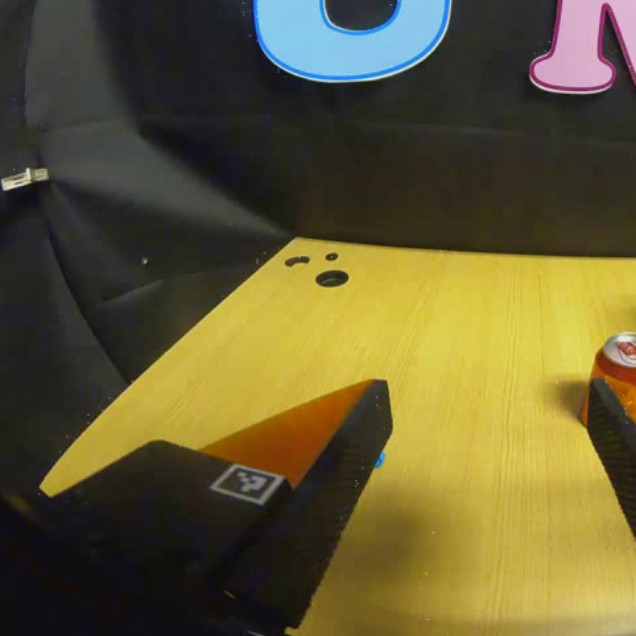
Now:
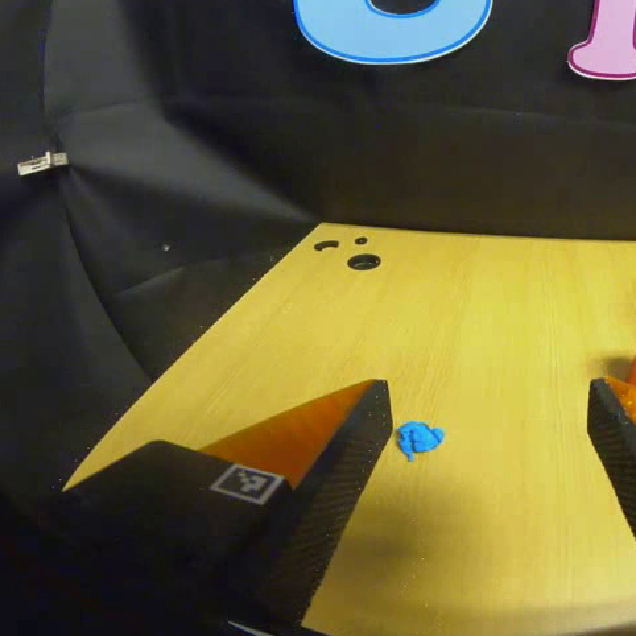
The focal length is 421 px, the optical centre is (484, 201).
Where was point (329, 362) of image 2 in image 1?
[286, 380]
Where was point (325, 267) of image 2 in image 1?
[294, 282]
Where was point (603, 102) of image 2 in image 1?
[568, 116]
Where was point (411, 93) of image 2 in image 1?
[372, 110]
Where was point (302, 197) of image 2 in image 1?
[274, 213]
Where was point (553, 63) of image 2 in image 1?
[515, 77]
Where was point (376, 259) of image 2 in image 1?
[344, 275]
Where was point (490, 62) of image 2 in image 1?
[451, 77]
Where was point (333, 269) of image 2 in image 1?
[301, 285]
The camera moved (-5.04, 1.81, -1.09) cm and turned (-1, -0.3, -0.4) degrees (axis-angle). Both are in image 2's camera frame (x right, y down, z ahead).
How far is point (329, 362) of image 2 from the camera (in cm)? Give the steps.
Same point in image 1: (286, 380)
Lens distortion: too large to triangulate
Depth by eye ≈ 41.7 cm
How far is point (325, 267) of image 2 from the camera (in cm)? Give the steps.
Same point in image 1: (294, 282)
Lens distortion: too large to triangulate
Depth by eye ≈ 62.4 cm
